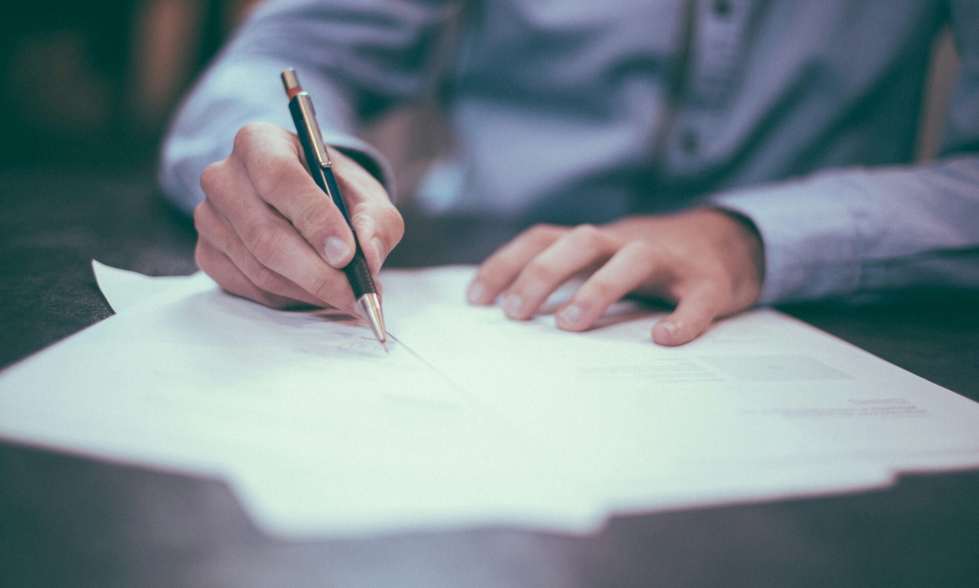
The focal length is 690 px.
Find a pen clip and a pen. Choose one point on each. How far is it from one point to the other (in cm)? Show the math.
Pen clip: pixel (312, 129), depth ≈ 32.3 cm
Pen: pixel (333, 191), depth ≈ 31.5 cm
Offset across the image ≈ 3.2 cm
Depth offset = 32.3 − 31.5 = 0.8 cm
Total distance = √(offset across the image² + depth offset²) = √(3.2² + 0.8²) = 3.3 cm
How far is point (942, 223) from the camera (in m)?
0.42
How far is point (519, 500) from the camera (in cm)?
19.3
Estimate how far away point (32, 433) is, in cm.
20.3
